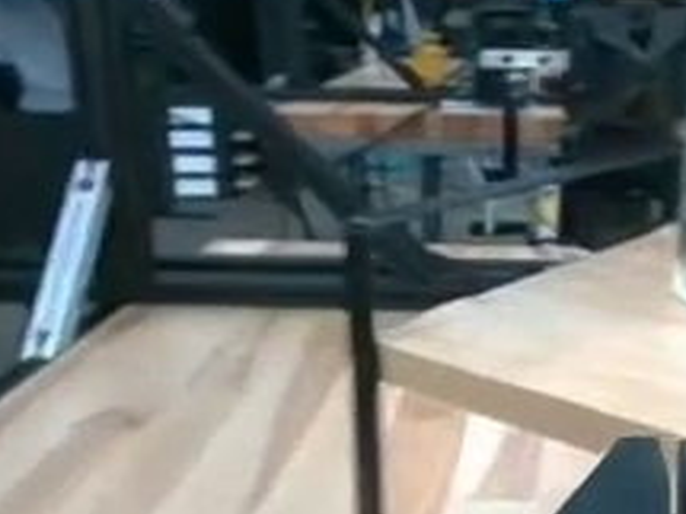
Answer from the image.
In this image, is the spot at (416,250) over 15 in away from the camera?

yes

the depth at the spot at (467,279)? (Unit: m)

Depth: 0.756 m.

